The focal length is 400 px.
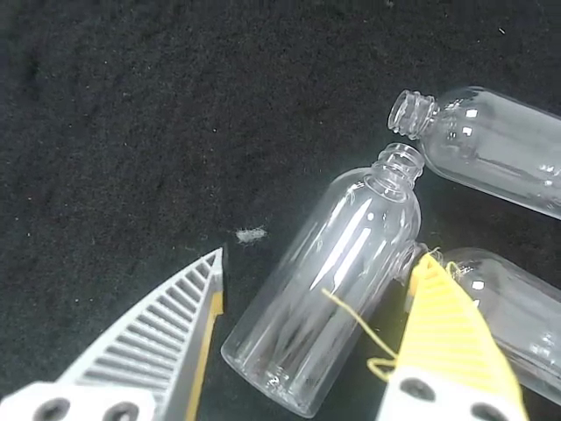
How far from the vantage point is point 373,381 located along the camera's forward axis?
0.570 feet

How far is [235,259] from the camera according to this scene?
17.8cm

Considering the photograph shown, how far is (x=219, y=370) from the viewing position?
16.8 centimetres

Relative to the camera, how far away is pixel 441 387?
78 millimetres

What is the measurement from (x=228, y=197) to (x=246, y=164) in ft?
0.060

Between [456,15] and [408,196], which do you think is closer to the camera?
[408,196]

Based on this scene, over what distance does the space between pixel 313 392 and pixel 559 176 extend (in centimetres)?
13.0

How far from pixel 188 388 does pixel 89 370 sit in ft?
0.074

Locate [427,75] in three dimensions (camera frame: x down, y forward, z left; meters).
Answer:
(-0.067, 0.208, -0.081)

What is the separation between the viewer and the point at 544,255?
0.196m

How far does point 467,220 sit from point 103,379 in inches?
6.87

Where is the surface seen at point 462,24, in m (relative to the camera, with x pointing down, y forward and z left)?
(-0.099, 0.220, -0.105)

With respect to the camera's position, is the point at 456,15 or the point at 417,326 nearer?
the point at 417,326

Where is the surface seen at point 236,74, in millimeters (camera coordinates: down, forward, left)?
(-64, 196, 17)

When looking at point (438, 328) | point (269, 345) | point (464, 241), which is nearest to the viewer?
point (438, 328)

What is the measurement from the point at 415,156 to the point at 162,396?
0.130m

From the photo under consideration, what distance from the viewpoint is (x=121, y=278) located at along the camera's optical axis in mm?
171

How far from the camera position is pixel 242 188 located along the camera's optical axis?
0.185 meters

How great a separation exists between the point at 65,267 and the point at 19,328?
1.14 inches

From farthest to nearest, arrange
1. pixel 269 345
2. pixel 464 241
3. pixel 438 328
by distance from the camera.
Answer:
pixel 464 241 > pixel 269 345 > pixel 438 328

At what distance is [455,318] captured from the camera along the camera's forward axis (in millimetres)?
106

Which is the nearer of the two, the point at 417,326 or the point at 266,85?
the point at 417,326

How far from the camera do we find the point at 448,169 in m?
0.176
